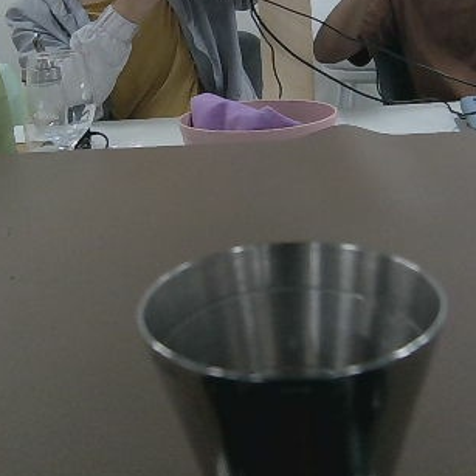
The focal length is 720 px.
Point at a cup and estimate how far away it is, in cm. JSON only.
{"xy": [290, 348], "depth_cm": 13.4}
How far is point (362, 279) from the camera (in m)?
0.13
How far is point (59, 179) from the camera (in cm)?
63.5
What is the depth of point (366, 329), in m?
0.13
